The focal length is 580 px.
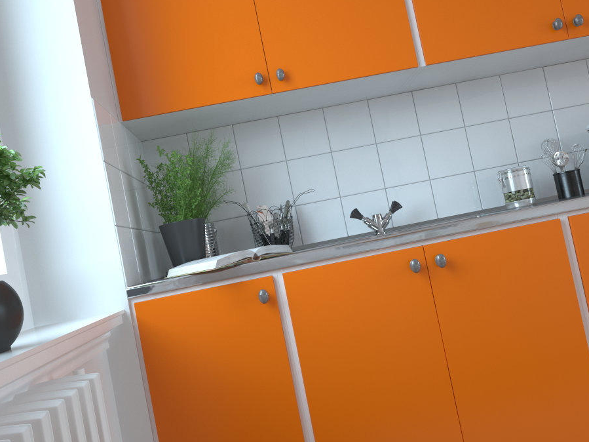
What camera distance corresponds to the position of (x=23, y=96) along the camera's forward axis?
1.64 m

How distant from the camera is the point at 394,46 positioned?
6.63 feet

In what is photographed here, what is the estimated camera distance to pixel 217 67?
78.1 inches

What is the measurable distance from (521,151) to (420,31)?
0.72 metres

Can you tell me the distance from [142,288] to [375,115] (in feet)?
4.03

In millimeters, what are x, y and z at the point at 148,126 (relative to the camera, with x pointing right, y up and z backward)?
(-531, 344, -2100)

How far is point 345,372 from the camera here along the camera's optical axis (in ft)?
5.40

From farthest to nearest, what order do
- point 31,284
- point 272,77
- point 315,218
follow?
1. point 315,218
2. point 272,77
3. point 31,284

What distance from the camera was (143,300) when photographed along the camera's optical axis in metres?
1.64

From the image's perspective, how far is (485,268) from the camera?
5.52 feet

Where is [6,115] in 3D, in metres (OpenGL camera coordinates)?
(-0.82, 0.30, -1.63)

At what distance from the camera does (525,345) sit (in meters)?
1.68

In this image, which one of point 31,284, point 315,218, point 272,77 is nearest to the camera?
point 31,284

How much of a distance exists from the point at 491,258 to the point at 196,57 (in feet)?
3.82

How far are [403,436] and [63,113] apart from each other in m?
1.33

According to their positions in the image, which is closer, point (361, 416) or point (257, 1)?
point (361, 416)

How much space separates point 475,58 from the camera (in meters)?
2.06

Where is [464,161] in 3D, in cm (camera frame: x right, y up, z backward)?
(70, 24, -238)

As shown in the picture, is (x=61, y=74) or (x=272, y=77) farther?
(x=272, y=77)

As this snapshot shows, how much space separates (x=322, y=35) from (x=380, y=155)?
0.58 metres

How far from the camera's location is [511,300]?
1683 millimetres

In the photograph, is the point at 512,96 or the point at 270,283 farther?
the point at 512,96

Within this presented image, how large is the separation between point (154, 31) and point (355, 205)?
1005 millimetres
